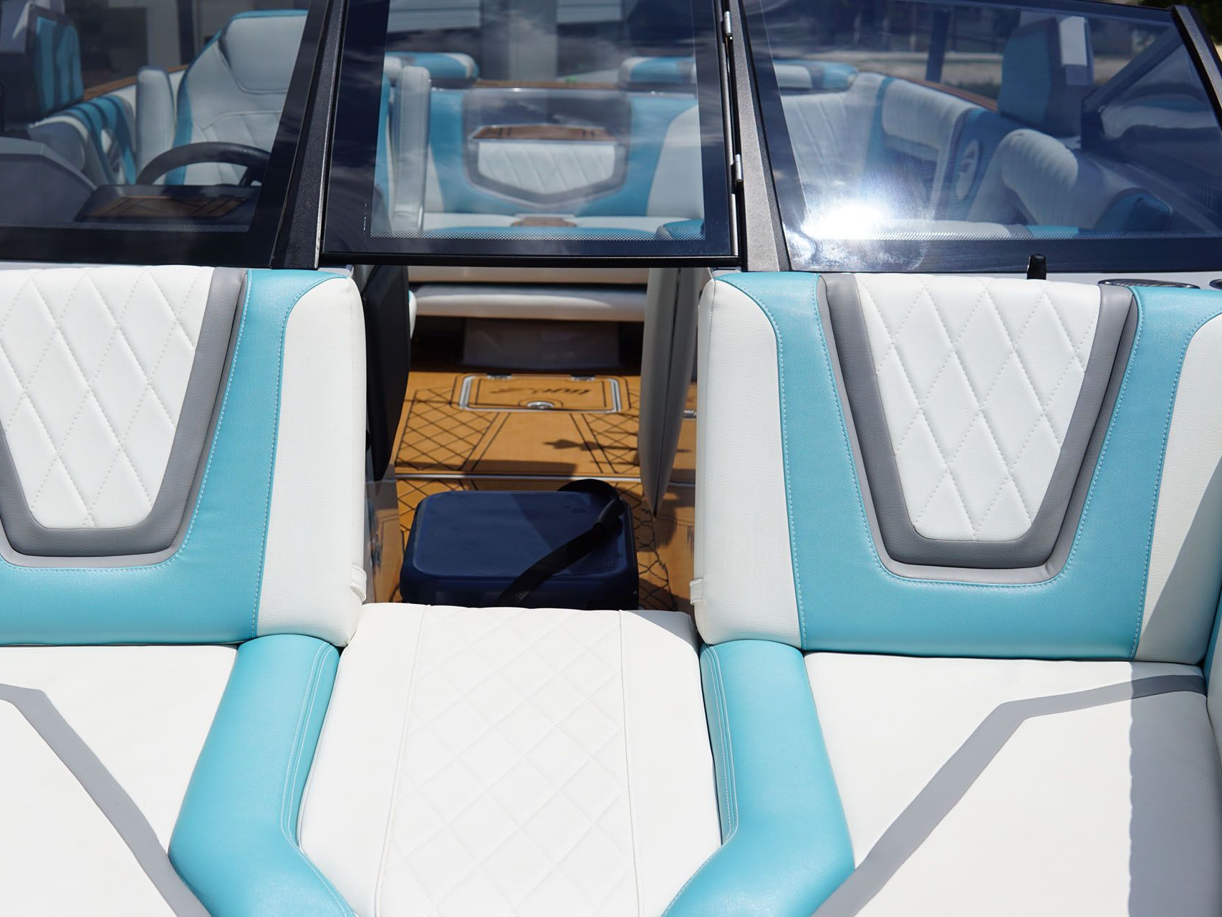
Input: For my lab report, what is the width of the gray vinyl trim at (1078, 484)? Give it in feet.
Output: ~1.1 ft
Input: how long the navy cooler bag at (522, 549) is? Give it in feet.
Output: ~1.1 ft
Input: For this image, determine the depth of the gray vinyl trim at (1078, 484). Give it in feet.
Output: ~6.6 ft
